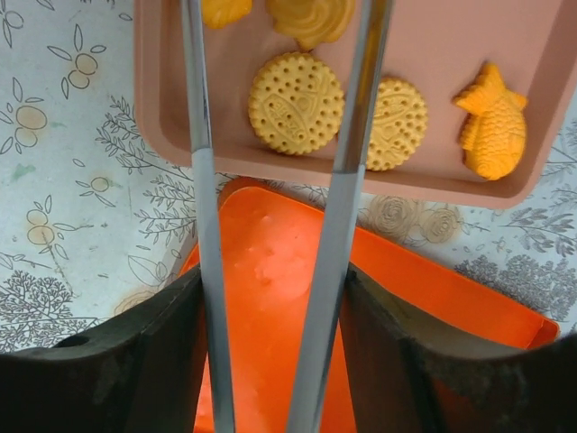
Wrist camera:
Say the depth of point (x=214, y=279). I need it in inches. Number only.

4.6

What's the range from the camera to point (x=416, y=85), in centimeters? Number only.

21.2

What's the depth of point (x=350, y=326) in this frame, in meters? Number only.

0.117

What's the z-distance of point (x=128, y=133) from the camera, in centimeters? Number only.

19.6

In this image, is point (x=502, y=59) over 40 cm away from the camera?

No

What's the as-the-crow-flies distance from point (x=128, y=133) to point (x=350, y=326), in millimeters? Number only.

148

